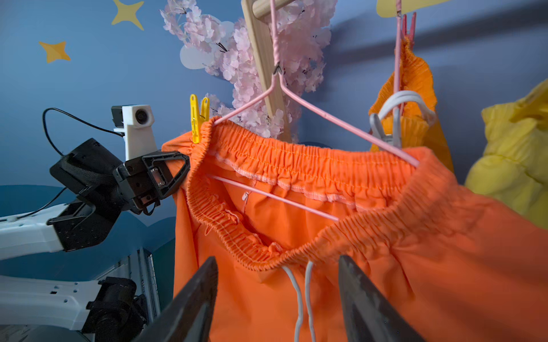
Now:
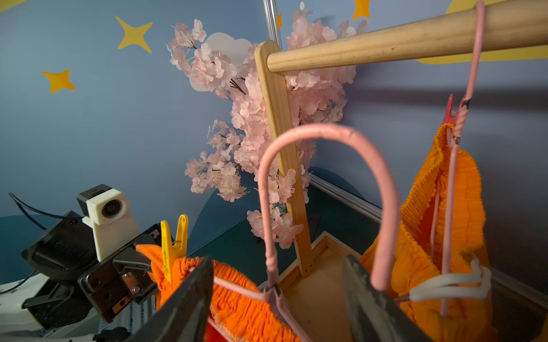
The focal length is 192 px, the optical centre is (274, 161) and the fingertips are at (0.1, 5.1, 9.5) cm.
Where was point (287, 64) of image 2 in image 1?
[268, 4]
